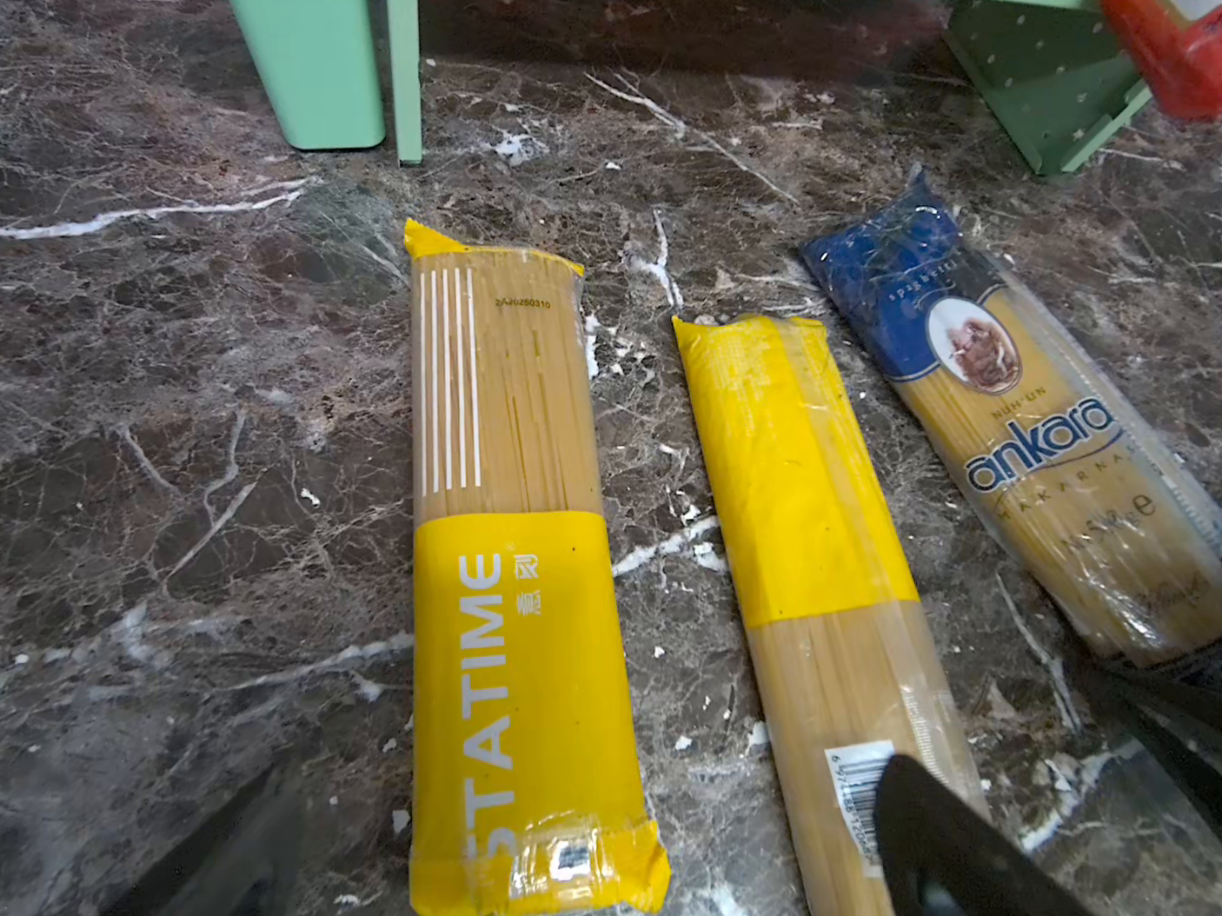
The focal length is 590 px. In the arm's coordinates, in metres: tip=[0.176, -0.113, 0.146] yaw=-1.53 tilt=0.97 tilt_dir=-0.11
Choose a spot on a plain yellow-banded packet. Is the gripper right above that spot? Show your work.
Plain yellow-banded packet: pixel (536, 838)
Spot straight below the gripper: (509, 789)
Offset right in the image ≈ 0.009 m
Offset up in the image ≈ -0.013 m
Image right, in the arm's axes = (cos(yaw), sin(yaw)) = (cos(-1.53), sin(-1.53)) = (0.041, -0.999)
Image up, in the arm's axes = (-sin(yaw), cos(yaw)) = (0.999, 0.041)
Move = offset right · image right + offset up · image up = 0.009 · (0.041, -0.999) + (-0.013) · (0.999, 0.041) = (-0.013, -0.010) m
New position = tip + move = (0.176, -0.113) + (-0.013, -0.010) = (0.163, -0.123) m
Length of the move = √((-0.013)² + (-0.010)²) = 0.016 m
Lined up (within 0.02 m)? 0.016 < 0.02, so yes
